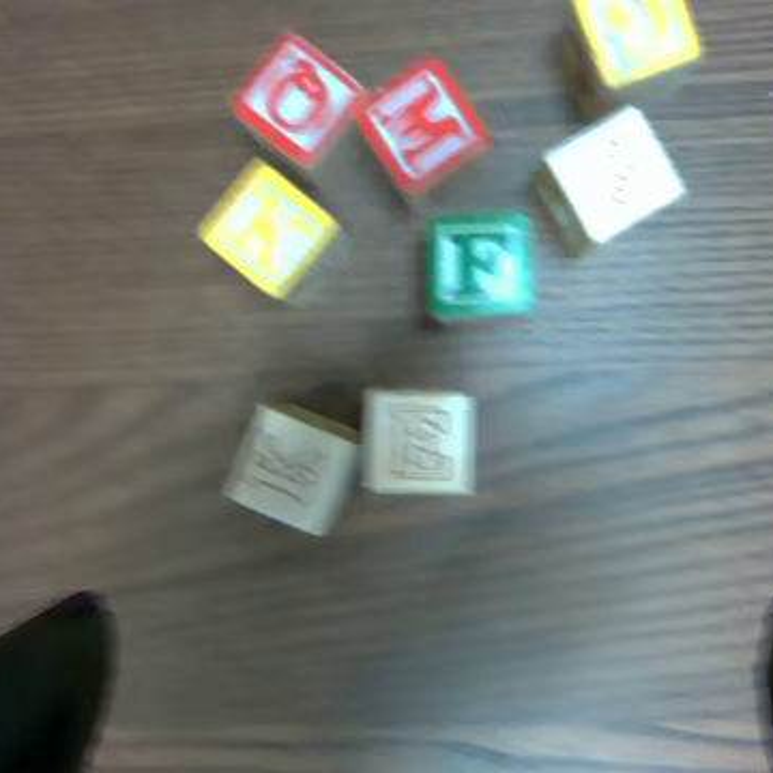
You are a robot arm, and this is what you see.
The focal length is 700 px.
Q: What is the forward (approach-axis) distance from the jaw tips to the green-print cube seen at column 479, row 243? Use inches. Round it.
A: Ignoring sideways offset, the green-print cube seen at column 479, row 243 is ahead of the fingertips along the gripper's axis by 5 in.
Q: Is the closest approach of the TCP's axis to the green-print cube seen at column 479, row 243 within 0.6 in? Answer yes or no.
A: no
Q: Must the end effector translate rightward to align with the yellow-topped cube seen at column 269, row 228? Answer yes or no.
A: no
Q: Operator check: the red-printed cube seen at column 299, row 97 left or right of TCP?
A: The side of the gripper that the red-printed cube seen at column 299, row 97 is on is the left.
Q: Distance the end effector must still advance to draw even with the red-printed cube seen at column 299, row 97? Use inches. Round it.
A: The remaining forward travel before the fingers are even with the red-printed cube seen at column 299, row 97 is 6 in.
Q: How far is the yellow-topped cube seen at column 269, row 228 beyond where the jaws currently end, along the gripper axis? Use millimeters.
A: The fingertips would draw even with the yellow-topped cube seen at column 269, row 228 after a forward move of 135 mm.
